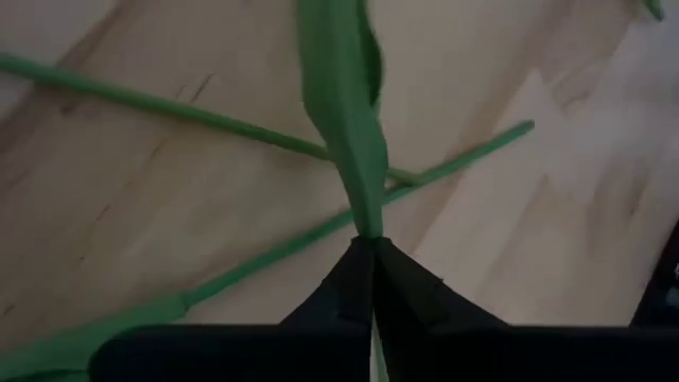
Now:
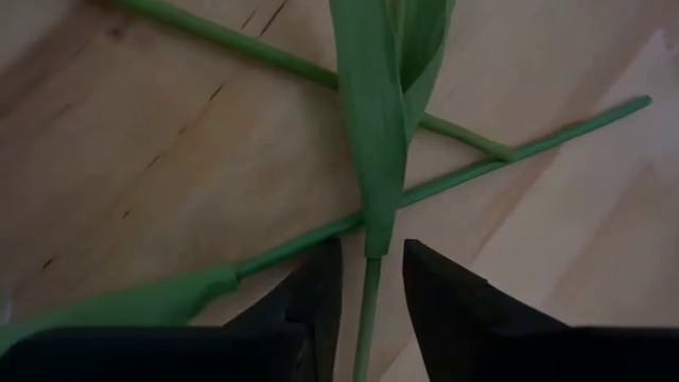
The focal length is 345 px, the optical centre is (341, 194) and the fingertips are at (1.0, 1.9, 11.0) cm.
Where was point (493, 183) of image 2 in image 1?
[410, 203]
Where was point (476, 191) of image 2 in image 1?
[395, 211]
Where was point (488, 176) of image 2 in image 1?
[404, 198]
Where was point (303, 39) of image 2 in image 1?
[233, 103]
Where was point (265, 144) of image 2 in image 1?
[205, 190]
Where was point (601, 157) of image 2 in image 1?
[502, 173]
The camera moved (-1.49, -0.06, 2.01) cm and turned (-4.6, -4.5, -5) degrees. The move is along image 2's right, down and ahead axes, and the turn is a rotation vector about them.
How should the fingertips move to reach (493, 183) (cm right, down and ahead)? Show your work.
Match in image 1: (410, 203)
Lens distortion: small
With the camera's turn undone = (410, 203) rotated by (4.6, 4.5, 5) degrees = (439, 183)
Disparity in x = 439 - 493 = -54 px
Pixels from centre = 439 - 341 = 98 px
Depth = (focal length · move right - pixels from centre · move ahead) / disparity = (345 · (-1.49) - 98 · 2.01) / (-54) = (-514.05 - 196.98) / (-54) = -711.03 / (-54) = 13.2 cm
Right of the camera = (x - centre x) · depth / focal length = (493 - 341) · 13.2 / 345 = 5.8 cm
Down from the camera = (y - centre y) · depth / focal length = (183 - 194) · 13.2 / 345 = -0.4 cm
From the fingertips = (right, down, depth) - fingertips = (5.8, -0.4, 13.2) - (1.0, 1.9, 11.0) = (4.8, -2.3, 2.2) cm
If I closed now, would that point be between the fingertips? no
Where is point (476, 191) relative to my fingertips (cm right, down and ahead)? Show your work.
Match in image 1: (395, 211)
Lens distortion: small
With the camera's turn undone = (395, 211) rotated by (4.6, 4.5, 5) degrees = (423, 189)
Disparity in x = 423 - 476 = -53 px
Pixels from centre = 423 - 341 = 82 px
Depth = (focal length · move right - pixels from centre · move ahead) / disparity = (345 · (-1.49) - 82 · 2.01) / (-53) = (-514.05 - 164.82) / (-53) = -678.87 / (-53) = 12.8 cm
Right of the camera = (x - centre x) · depth / focal length = (476 - 341) · 12.8 / 345 = 5.0 cm
Down from the camera = (y - centre y) · depth / focal length = (191 - 194) · 12.8 / 345 = -0.1 cm
From the fingertips = (right, down, depth) - fingertips = (5.0, -0.1, 12.8) - (1.0, 1.9, 11.0) = (4.0, -2.0, 1.8) cm
If I closed now, would that point be between the fingertips? no
